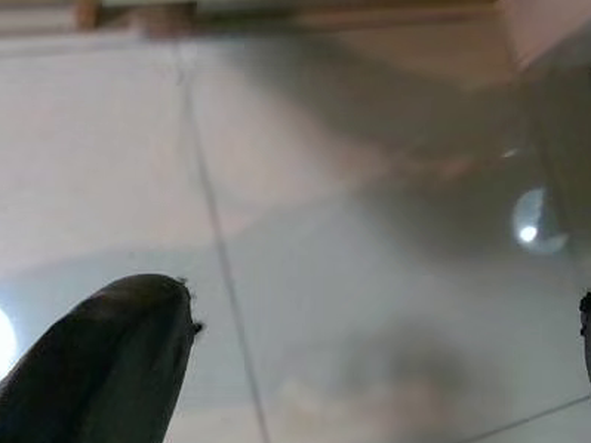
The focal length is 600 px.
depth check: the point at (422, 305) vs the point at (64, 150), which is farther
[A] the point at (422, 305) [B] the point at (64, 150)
A
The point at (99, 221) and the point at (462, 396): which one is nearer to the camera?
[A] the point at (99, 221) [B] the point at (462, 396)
A
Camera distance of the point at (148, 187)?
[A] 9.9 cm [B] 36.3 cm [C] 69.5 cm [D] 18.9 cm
C
